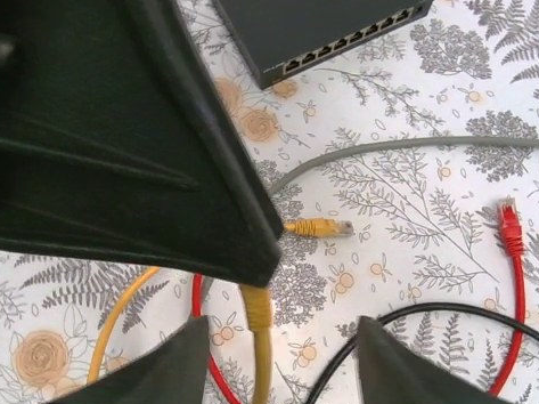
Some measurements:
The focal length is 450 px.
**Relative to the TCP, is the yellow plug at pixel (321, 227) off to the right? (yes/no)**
Yes.

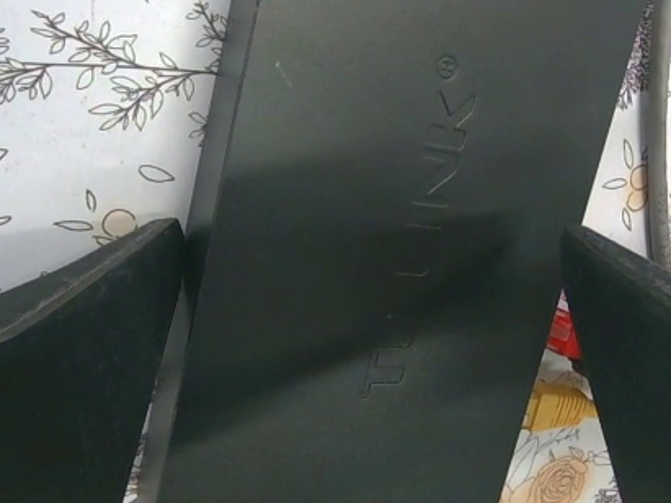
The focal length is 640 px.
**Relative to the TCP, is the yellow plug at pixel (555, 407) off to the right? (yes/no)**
Yes.

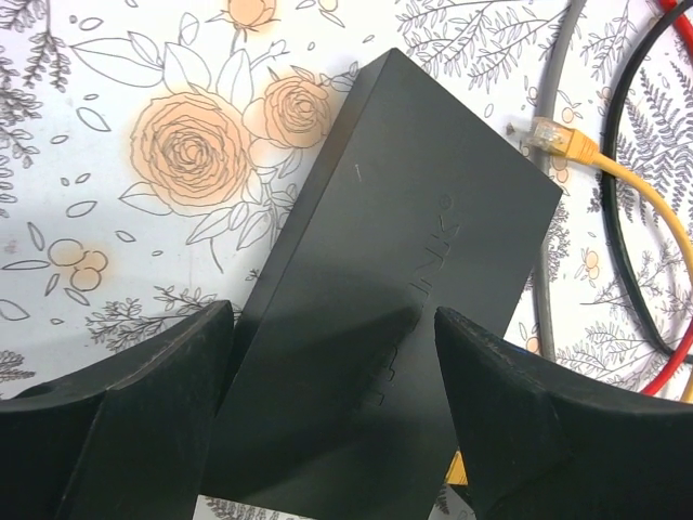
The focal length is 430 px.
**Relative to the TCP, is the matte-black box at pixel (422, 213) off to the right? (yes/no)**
Yes.

